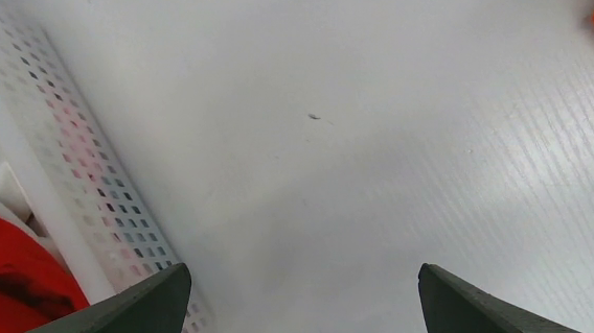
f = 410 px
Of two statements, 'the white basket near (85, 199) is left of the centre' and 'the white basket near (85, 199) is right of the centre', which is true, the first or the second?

the first

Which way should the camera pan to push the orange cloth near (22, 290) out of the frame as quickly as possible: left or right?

right

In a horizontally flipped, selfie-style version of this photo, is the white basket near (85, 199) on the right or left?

right

